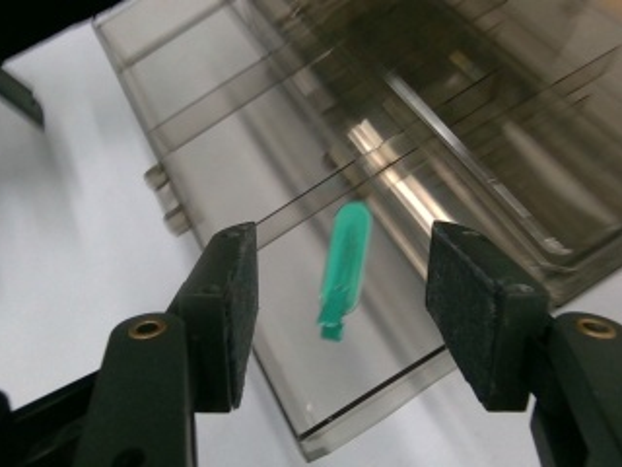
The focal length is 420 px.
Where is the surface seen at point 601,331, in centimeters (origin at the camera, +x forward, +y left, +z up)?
(6.7, -4.6, -1.6)

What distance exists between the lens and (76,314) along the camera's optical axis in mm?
252

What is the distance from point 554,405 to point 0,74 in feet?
1.064

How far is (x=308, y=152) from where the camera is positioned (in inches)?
10.82

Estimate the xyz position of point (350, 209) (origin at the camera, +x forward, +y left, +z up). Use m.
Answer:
(0.167, -0.016, 0.010)

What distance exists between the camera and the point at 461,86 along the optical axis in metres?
0.273

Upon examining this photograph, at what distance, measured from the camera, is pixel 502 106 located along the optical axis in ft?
0.858

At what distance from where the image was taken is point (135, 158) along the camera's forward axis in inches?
11.71

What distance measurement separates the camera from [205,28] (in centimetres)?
34.5

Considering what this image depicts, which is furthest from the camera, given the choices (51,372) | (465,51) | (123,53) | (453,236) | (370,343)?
(123,53)

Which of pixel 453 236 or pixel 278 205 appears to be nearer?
pixel 453 236

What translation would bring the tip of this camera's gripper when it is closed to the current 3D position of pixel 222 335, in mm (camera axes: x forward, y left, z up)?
(-40, 24, -11)

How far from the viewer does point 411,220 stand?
0.239 meters

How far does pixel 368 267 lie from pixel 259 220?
7.3 cm

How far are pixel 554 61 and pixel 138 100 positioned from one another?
29.3cm

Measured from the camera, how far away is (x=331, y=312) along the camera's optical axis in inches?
5.86

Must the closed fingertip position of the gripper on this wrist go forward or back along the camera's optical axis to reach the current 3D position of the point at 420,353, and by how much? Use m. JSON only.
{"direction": "forward", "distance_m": 0.097}

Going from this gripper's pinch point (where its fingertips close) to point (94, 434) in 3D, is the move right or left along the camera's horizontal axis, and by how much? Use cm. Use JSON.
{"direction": "left", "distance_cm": 3.4}

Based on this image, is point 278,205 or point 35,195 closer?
point 278,205

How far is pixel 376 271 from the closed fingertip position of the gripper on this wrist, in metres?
0.123

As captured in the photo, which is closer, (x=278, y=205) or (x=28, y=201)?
(x=278, y=205)

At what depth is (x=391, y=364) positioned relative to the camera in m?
0.210

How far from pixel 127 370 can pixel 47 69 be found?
39.1cm

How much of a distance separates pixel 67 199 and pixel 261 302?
164 mm

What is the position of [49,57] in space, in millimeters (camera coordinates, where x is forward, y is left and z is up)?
(363, 227, 153)

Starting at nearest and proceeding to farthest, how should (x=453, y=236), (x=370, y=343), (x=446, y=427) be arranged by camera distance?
(x=453, y=236) < (x=446, y=427) < (x=370, y=343)

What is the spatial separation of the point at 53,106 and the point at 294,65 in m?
0.198
